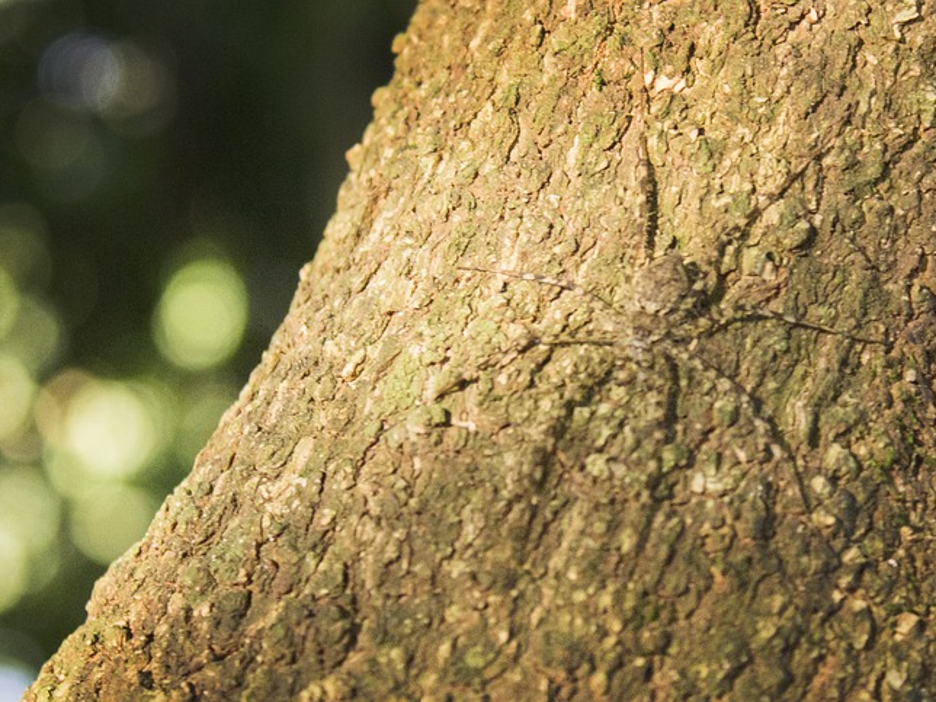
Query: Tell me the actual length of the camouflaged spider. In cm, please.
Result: 7.0
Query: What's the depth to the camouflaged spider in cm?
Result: 34.9
